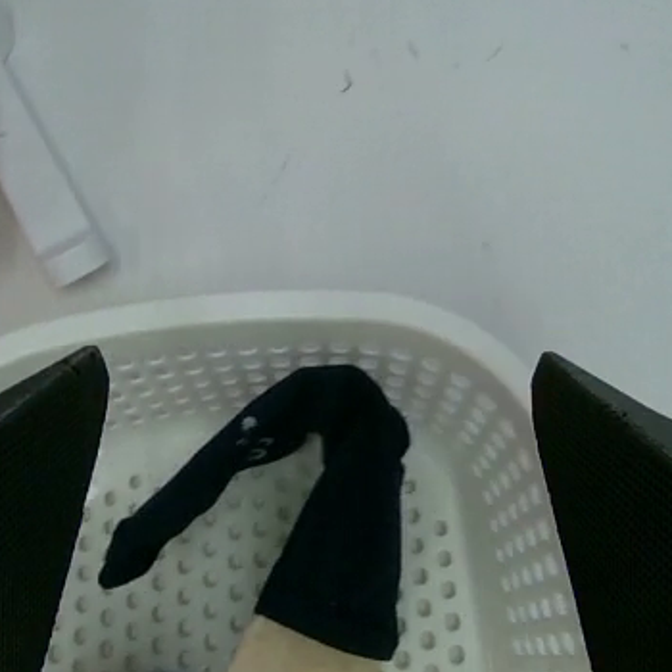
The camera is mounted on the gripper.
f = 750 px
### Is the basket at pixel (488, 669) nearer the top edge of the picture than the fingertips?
no

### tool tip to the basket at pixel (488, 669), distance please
approximately 20 centimetres

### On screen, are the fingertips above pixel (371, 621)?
yes

